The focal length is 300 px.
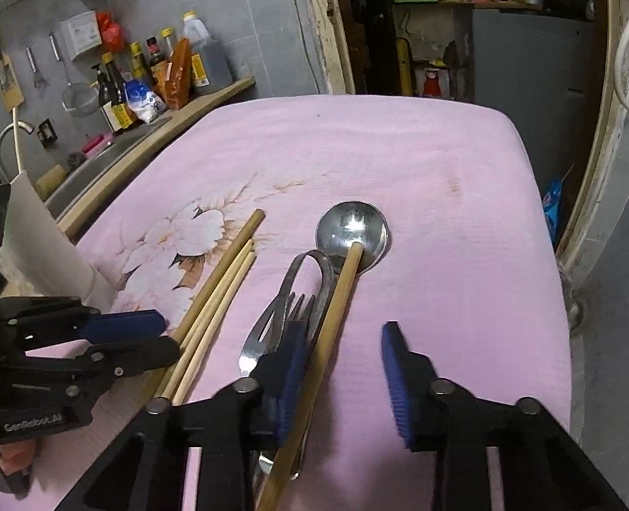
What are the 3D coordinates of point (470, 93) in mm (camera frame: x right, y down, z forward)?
(570, -612, 880)

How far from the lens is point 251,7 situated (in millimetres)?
543

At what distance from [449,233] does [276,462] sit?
5.85 inches

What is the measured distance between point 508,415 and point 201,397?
0.139m

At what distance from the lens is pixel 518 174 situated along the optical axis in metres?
0.189

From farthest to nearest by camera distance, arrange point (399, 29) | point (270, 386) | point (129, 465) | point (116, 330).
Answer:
point (399, 29), point (116, 330), point (270, 386), point (129, 465)

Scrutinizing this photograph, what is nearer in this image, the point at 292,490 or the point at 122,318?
the point at 292,490

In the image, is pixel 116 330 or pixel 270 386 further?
pixel 116 330

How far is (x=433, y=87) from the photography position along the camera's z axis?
130.8 centimetres

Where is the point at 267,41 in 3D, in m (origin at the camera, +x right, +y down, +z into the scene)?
(-0.134, -0.546, 0.612)

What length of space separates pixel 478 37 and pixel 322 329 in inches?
40.24

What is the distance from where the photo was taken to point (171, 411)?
0.070m

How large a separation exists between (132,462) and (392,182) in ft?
0.728

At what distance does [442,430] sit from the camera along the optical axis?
62mm

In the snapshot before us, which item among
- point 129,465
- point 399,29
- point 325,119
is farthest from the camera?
point 399,29

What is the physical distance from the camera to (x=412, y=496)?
0.080 m

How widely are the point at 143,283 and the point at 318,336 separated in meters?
0.153

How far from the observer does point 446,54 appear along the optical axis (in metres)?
1.190

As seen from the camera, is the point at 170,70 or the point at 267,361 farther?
the point at 170,70

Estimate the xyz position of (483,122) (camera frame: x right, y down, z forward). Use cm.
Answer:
(17.9, -14.4, 25.9)

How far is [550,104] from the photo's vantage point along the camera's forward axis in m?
0.690

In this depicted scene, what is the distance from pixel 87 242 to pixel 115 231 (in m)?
0.058

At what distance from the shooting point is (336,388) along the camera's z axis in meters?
0.121
